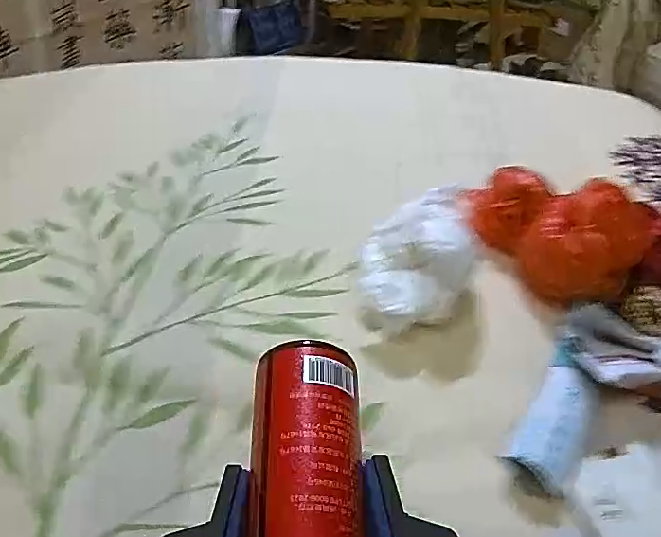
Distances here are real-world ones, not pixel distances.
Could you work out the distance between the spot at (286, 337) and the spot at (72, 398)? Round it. Estimated: 8 centimeters.
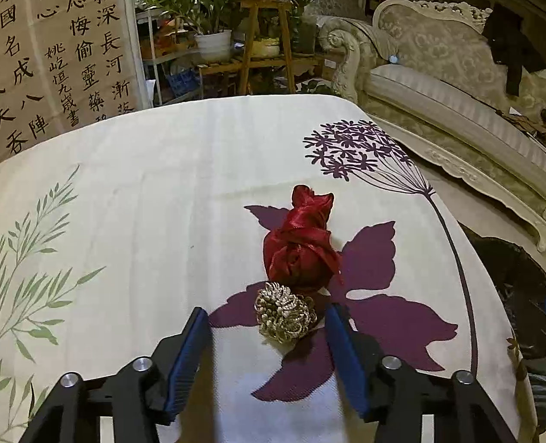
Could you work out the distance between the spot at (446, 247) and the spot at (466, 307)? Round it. Estimated: 5 centimeters.
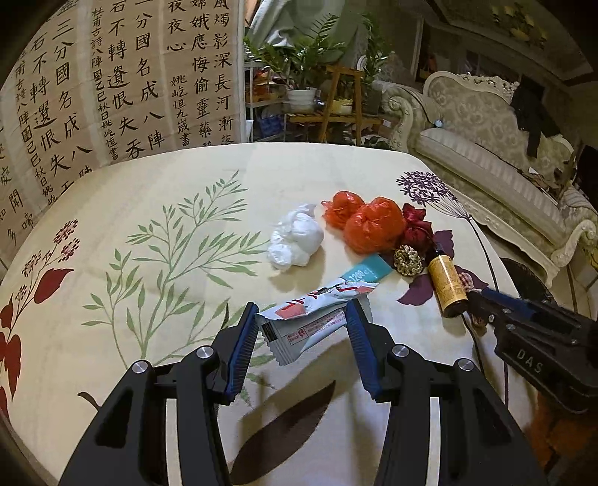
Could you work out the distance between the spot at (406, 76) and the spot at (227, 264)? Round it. Estimated: 422 centimeters.
